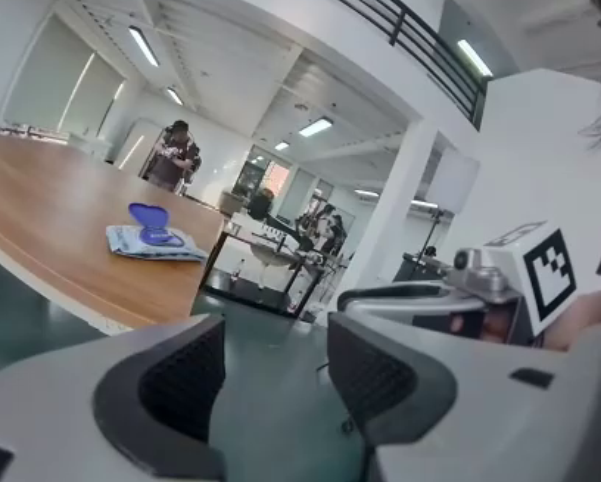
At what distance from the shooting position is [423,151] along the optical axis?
2061mm

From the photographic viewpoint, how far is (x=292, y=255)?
6.868 ft

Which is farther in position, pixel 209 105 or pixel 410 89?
pixel 209 105

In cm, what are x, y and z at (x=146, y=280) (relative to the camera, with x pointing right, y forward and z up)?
(-26.5, 33.7, -7.8)

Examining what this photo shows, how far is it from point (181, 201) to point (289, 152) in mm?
3695

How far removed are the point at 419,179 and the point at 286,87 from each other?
82.80 inches

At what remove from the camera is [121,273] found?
0.31m

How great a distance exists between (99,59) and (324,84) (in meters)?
4.87

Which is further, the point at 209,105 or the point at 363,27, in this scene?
the point at 209,105

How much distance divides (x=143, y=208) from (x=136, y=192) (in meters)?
0.40

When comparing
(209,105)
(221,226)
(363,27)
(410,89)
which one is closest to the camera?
(221,226)

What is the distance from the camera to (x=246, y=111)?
13.057ft

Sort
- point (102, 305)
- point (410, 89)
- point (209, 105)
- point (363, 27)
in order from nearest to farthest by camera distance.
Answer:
point (102, 305) → point (363, 27) → point (410, 89) → point (209, 105)

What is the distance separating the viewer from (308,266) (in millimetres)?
2182

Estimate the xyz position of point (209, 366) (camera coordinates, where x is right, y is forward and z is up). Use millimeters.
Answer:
(-36, 84, -53)

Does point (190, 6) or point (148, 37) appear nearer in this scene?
point (190, 6)

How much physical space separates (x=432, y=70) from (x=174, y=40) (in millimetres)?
3769

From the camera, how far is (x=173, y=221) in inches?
26.89

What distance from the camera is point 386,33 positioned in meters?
1.73

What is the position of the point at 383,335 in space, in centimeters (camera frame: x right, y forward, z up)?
(3.0, 7.8, -3.4)

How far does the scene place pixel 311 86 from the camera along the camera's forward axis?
2647mm

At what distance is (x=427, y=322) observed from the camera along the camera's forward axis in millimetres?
144

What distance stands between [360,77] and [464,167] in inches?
50.46
